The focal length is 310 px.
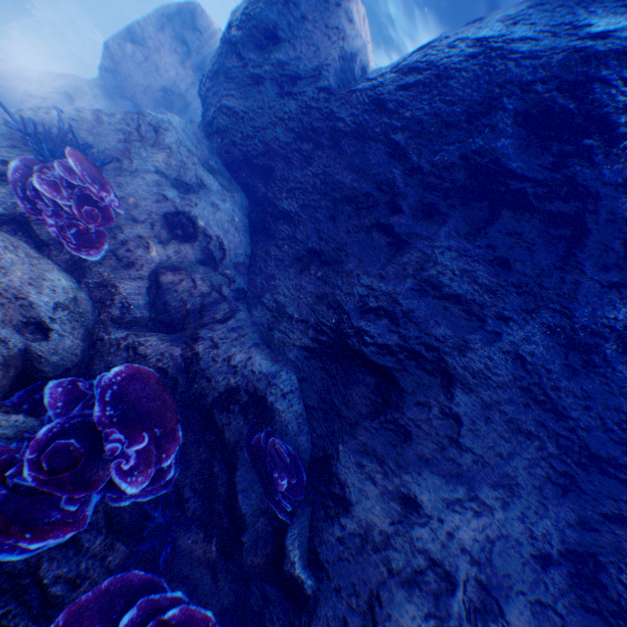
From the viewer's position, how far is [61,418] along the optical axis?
2750mm

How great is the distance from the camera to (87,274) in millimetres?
3918

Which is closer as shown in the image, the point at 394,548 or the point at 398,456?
the point at 394,548

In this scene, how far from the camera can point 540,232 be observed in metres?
3.67

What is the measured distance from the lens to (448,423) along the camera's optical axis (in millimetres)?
3652

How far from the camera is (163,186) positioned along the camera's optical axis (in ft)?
16.3

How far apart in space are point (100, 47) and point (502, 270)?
30.9 m

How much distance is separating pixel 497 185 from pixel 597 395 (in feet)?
8.80

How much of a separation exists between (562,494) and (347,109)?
18.4 feet

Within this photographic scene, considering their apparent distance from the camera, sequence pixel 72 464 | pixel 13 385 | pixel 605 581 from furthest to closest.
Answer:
1. pixel 605 581
2. pixel 13 385
3. pixel 72 464

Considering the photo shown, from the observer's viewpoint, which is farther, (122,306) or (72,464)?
(122,306)

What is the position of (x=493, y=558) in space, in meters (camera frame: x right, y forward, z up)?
(1.85, 3.22, -2.52)

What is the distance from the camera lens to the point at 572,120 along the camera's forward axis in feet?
11.1

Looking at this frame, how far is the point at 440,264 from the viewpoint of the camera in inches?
157

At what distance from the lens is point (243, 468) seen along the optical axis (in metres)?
3.79

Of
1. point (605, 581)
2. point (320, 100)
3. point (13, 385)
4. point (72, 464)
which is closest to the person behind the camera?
point (72, 464)

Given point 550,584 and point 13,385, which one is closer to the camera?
point 13,385

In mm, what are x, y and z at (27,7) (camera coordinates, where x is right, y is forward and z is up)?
(-14646, 16078, 15701)

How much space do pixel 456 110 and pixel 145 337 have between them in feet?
15.7

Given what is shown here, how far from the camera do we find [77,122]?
468 centimetres

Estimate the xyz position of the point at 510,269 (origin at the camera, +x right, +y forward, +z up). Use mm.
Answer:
(2387, 3791, 527)

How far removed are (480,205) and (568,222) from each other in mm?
962

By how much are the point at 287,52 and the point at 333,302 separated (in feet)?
14.5
